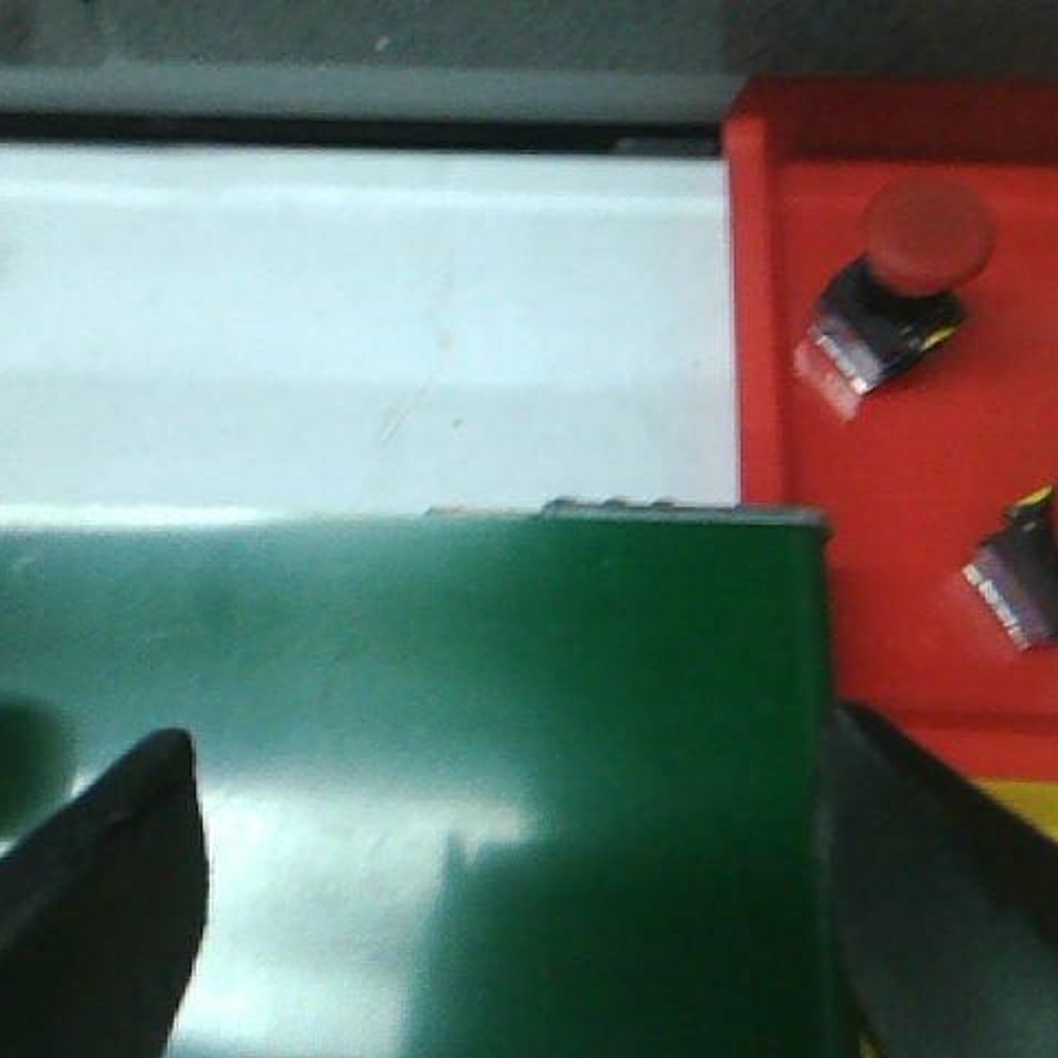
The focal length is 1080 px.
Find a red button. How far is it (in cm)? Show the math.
Position in the image: (931, 232)
Edge pixels: (867, 236), (995, 236)
Apparent size = 995 - 867 = 128 px
True size: about 3.6 cm
Depth = focal length * true size / apparent size = 1080 * 3.6 / 128 = 30.4 cm
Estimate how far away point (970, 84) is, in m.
0.369
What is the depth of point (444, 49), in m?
0.362
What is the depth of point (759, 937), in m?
0.263
